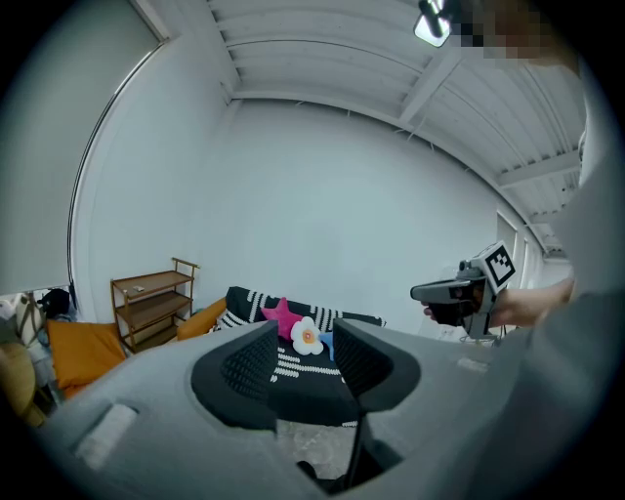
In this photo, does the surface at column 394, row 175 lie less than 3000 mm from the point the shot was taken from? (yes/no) yes
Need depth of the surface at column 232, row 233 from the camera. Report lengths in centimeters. 132.0 cm
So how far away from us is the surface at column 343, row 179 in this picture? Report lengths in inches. 54.2 in
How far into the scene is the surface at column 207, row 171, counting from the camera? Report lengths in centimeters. 128.8 cm
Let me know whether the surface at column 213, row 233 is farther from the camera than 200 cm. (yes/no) no
